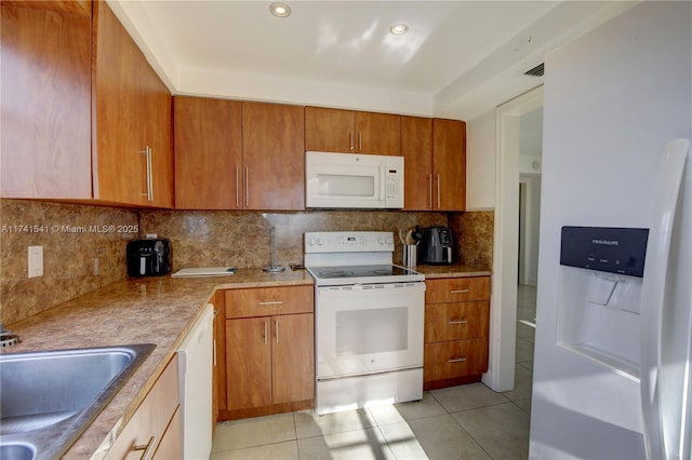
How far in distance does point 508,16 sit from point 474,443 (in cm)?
230

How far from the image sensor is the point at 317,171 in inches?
89.0

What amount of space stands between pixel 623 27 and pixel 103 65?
1.77 meters

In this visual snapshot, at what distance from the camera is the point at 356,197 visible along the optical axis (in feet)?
7.71

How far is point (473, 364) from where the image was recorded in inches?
93.4

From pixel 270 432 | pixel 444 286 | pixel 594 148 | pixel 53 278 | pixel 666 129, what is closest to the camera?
pixel 666 129

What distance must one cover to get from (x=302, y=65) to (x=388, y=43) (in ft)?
1.91

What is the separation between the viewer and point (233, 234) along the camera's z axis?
2.49m

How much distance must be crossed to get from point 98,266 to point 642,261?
237 centimetres

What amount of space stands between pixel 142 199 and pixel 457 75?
2.11 meters

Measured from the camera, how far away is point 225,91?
212cm

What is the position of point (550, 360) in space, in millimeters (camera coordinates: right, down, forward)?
(807, 513, 1227)

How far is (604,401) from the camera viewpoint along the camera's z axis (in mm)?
1027

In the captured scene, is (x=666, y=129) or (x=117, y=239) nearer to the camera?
(x=666, y=129)

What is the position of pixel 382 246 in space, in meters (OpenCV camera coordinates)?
(0.31, 0.14, 2.67)

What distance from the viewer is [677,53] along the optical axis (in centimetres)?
85

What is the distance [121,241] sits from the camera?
6.70 feet

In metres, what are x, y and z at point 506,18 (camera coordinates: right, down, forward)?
(0.81, -1.06, 1.57)

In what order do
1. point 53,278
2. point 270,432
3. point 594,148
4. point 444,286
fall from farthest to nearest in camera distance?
point 444,286, point 270,432, point 53,278, point 594,148

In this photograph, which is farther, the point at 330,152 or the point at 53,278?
the point at 330,152

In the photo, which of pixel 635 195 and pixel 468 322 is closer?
pixel 635 195

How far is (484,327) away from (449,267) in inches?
20.5

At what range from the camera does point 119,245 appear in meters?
2.01
